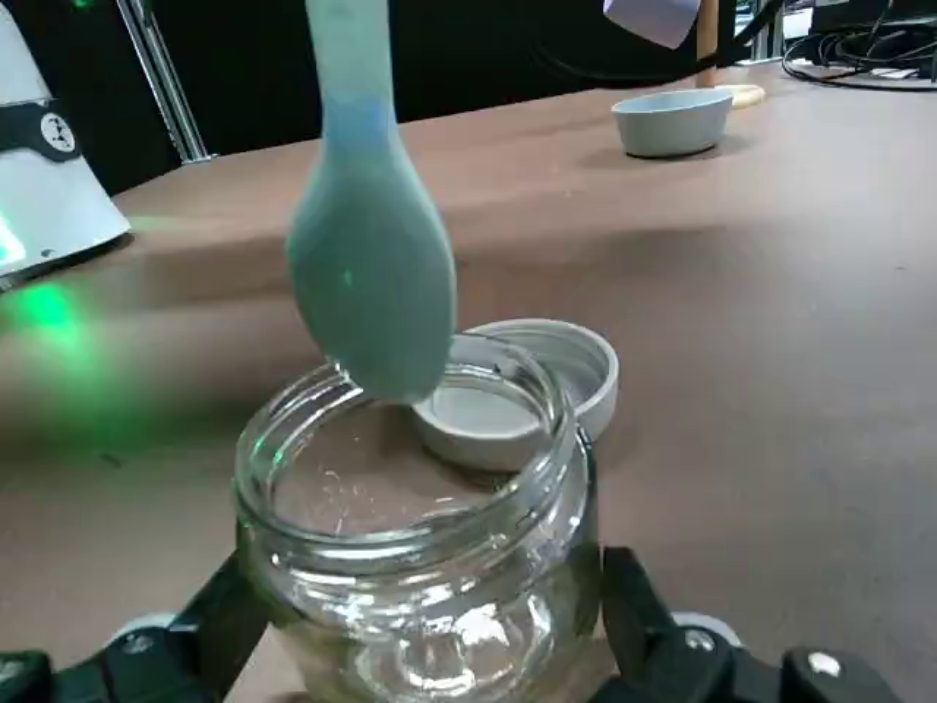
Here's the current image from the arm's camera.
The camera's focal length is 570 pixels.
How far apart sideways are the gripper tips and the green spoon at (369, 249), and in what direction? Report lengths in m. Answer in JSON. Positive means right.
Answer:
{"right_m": -0.018}
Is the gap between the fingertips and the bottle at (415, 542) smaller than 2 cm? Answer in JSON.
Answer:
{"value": false}
